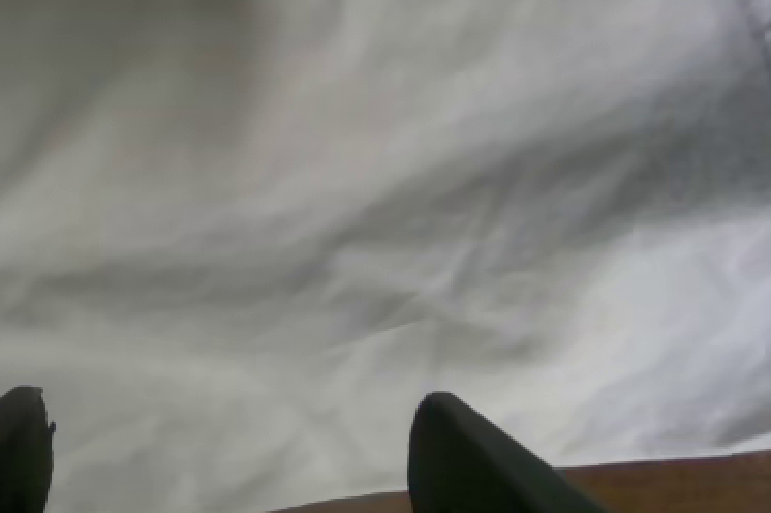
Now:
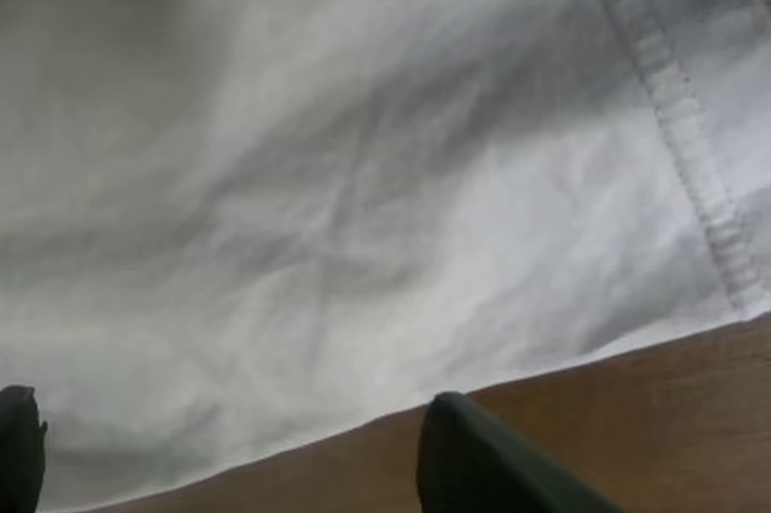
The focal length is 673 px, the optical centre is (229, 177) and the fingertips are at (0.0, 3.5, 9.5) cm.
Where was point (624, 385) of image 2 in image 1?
[758, 483]
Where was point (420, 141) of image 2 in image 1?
[558, 212]
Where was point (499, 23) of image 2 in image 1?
[656, 99]
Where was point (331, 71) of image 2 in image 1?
[467, 133]
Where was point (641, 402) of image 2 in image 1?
out of view
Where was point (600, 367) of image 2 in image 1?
[735, 461]
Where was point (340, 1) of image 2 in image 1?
[483, 64]
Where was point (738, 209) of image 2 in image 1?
out of view
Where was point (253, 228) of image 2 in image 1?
[369, 282]
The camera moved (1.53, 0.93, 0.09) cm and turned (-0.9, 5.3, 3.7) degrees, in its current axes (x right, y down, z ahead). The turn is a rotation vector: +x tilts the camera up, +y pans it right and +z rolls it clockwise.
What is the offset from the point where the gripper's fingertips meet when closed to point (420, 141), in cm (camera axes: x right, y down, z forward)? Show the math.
Same point in image 1: (558, 212)
Lens distortion: small
Without the rotation = (558, 212) rotated by (0.9, -5.3, -3.7) degrees = (485, 182)
Disparity in x = 485 − 420 = 65 px
Pixels from centre = 485 − 229 = 256 px
Depth = (focal length × move right − pixels from centre × move ahead) ÷ disparity = (673 × 1.53 − 256 × 0.09) ÷ 65 = (1029.69 − 23.04) ÷ 65 = 1006.65 ÷ 65 = 15.5 cm
Right of the camera = (x − centre x) × depth ÷ focal length = (420 − 229) × 15.5 ÷ 673 = 4.4 cm
Down from the camera = (y − centre y) × depth ÷ focal length = (141 − 177) × 15.5 ÷ 673 = -0.8 cm
From the fingertips = (right, down, depth) − fingertips = (4.4, -0.8, 15.5) − (0.0, 3.5, 9.5) = (4.4, -4.3, 6.0) cm
Between the fingers? no
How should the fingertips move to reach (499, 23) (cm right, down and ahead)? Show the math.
Same point in image 1: (656, 99)
Lens distortion: small
Without the rotation = (656, 99) rotated by (0.9, -5.3, -3.7) degrees = (568, 68)
Disparity in x = 568 − 499 = 69 px
Pixels from centre = 568 − 229 = 339 px
Depth = (focal length × move right − pixels from centre × move ahead) ÷ disparity = (673 × 1.53 − 339 × 0.09) ÷ 69 = (1029.69 − 30.51) ÷ 69 = 999.18 ÷ 69 = 14.5 cm
Right of the camera = (x − centre x) × depth ÷ focal length = (499 − 229) × 14.5 ÷ 673 = 5.8 cm
Down from the camera = (y − centre y) × depth ÷ focal length = (23 − 177) × 14.5 ÷ 673 = -3.3 cm
From the fingertips = (right, down, depth) − fingertips = (5.8, -3.3, 14.5) − (0.0, 3.5, 9.5) = (5.8, -6.8, 5.0) cm
Between the fingers? no
